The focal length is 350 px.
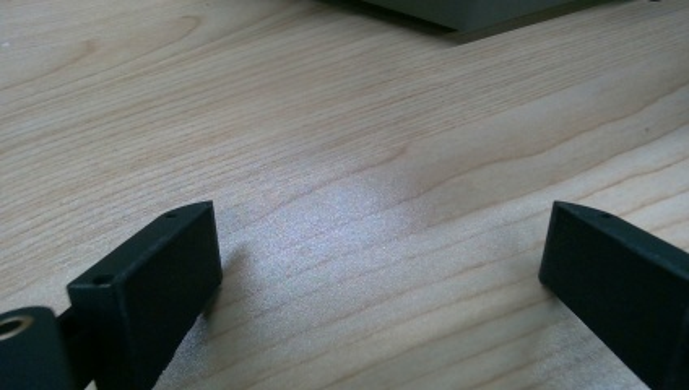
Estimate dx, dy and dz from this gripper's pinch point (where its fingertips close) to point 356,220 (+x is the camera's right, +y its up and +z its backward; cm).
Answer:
(-0.5, -0.1, -1.3)

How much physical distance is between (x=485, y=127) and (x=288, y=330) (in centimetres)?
10.9

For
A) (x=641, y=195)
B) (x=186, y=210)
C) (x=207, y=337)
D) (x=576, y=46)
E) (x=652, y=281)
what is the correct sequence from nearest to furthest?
(x=652, y=281), (x=186, y=210), (x=207, y=337), (x=641, y=195), (x=576, y=46)

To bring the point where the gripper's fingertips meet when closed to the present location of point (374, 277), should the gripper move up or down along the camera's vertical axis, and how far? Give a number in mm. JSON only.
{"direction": "down", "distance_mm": 20}

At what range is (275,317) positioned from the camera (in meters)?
0.111

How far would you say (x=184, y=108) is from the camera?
14.9 cm

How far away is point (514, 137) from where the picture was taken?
0.468 ft

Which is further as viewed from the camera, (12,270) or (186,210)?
(12,270)

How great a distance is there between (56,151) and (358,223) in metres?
0.124

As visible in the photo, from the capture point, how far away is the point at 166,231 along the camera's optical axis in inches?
2.94

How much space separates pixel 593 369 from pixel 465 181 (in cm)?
7.0

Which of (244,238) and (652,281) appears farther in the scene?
(244,238)

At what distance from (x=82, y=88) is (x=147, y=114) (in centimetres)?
3.6

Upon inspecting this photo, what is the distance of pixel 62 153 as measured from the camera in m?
0.139

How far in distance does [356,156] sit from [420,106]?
0.038 metres

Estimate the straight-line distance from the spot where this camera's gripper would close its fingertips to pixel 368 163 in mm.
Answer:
31

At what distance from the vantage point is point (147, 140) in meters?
0.142

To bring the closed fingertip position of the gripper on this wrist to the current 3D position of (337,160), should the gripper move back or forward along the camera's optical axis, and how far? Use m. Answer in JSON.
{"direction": "forward", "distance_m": 0.024}

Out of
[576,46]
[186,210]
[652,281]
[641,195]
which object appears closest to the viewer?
[652,281]

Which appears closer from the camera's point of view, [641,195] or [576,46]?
[641,195]

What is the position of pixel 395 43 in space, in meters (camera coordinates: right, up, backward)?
(0.024, 0.073, -0.168)

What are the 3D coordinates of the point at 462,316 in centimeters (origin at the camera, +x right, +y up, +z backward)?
(3.7, -3.8, -11.1)

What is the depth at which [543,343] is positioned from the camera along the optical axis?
0.107m

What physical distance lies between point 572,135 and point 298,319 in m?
0.129

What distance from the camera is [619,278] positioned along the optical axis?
0.072 meters

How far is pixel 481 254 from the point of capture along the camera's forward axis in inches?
4.73

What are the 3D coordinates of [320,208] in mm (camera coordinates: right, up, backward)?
(-9, -5, -128)
